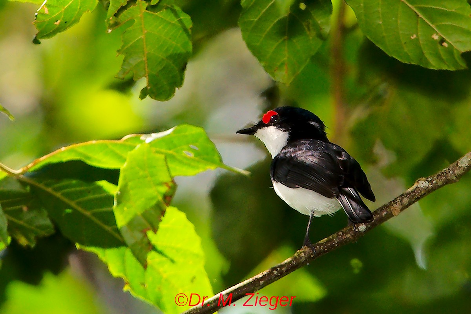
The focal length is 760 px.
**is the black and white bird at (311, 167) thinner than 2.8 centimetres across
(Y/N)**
N

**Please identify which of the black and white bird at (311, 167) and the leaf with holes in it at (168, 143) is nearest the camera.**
the leaf with holes in it

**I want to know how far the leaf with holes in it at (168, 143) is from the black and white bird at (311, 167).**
8.7 centimetres

